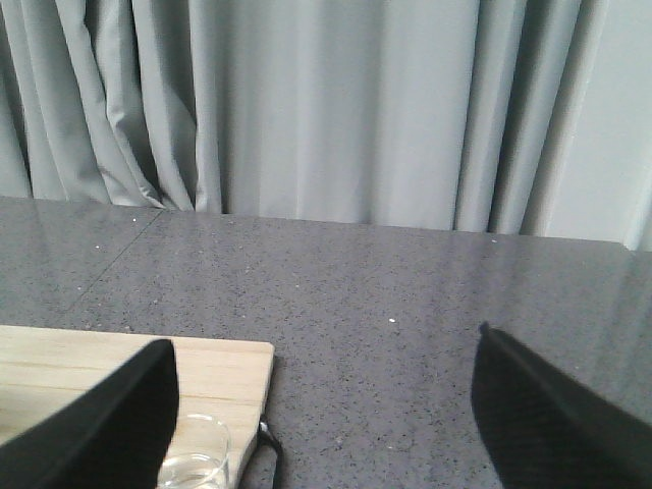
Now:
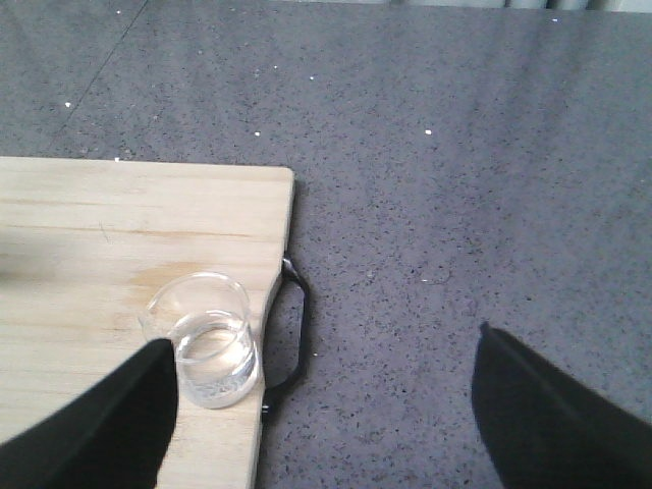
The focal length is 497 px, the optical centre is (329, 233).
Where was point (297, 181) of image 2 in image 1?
[277, 356]
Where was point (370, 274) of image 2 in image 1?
[339, 440]
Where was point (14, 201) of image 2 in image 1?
[20, 363]
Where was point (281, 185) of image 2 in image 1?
[262, 357]
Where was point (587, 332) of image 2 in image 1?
out of view
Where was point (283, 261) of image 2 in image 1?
[260, 424]
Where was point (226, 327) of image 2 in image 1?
[204, 476]
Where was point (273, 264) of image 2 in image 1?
[250, 425]
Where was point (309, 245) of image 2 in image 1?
[284, 412]
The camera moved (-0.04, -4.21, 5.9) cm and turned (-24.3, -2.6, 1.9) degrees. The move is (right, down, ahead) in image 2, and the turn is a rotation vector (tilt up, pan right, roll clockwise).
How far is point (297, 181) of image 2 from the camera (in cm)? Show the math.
Match in image 1: (277, 356)
Lens distortion: small
With the camera's turn undone = (277, 356) rotated by (24.3, 2.6, -1.9) degrees = (301, 143)
Disparity in y = 143 − 181 = -38 px
Pixels from centre = 143 − 233 = -90 px
Depth = (focal length × move down − pixels from centre × move ahead) / disparity = (497 × (-4.21) − (-90) × 5.9) / (-38) = (-2092.37 − (-531)) / (-38) = -1561.37 / (-38) = 41.1 cm
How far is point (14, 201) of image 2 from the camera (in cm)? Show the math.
Match in image 1: (20, 363)
Lens distortion: small
With the camera's turn undone = (20, 363) rotated by (24.3, 2.6, -1.9) degrees = (58, 157)
Disparity in x = 58 − 14 = 44 px
Pixels from centre = 58 − 329 = -271 px
Depth = (focal length × move right − pixels from centre × move ahead) / disparity = (497 × (-0.04) − (-271) × 5.9) / 44 = (-19.88 − (-1598.9)) / 44 = 1579.02 / 44 = 35.9 cm
